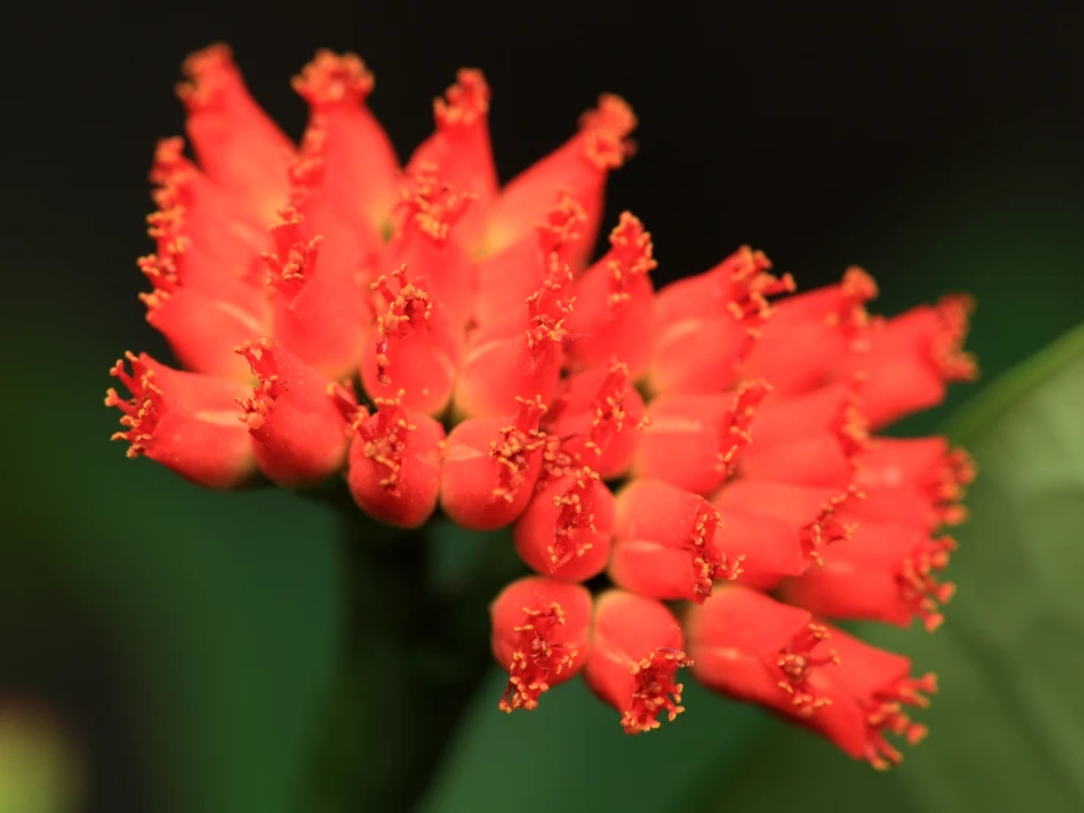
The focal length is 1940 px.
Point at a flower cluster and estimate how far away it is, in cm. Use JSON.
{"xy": [552, 398], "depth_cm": 7.7}
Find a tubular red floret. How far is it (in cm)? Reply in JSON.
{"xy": [351, 141], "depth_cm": 8.6}
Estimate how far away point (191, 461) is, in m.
0.077
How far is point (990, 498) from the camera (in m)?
0.089
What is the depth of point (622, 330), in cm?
8.0
